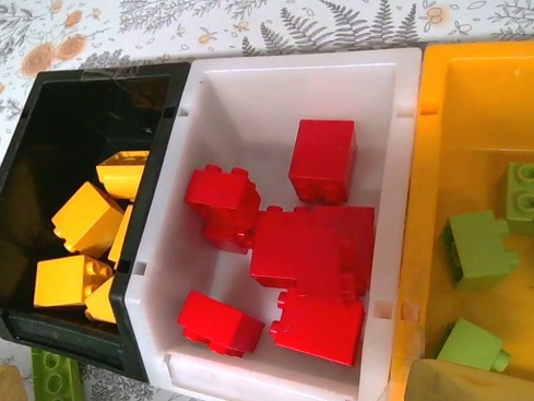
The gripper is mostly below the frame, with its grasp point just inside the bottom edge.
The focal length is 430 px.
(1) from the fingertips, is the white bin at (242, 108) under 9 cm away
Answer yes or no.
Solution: No
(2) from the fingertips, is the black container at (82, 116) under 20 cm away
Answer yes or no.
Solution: No
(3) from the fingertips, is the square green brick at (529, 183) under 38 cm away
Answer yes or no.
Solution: Yes
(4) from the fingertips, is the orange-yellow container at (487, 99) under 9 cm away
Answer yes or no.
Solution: No
